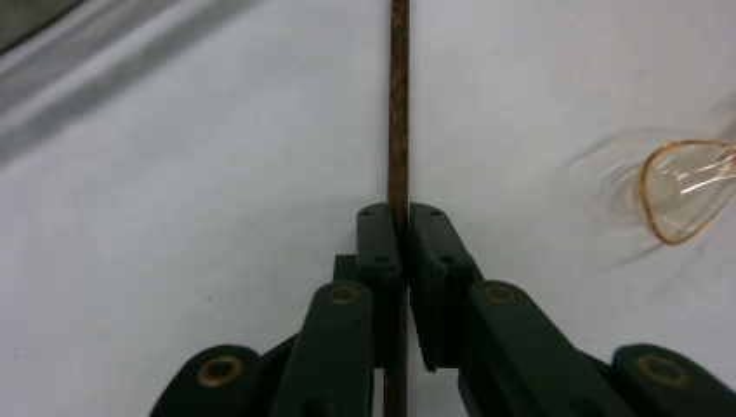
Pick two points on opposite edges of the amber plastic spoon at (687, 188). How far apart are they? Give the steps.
True size: about 3.0 cm
Edge pixels: (687, 141), (687, 238)
Apparent size = 238 - 141 = 97 px
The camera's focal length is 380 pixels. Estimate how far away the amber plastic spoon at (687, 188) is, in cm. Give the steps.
Depth = focal length * true size / apparent size = 380 * 3.0 / 97 = 11.8 cm
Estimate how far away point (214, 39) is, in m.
0.111
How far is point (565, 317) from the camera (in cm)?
11.5
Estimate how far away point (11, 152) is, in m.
0.109
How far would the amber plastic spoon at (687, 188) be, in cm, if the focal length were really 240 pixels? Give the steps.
Depth = focal length * true size / apparent size = 240 * 3.0 / 97 = 7.4 cm
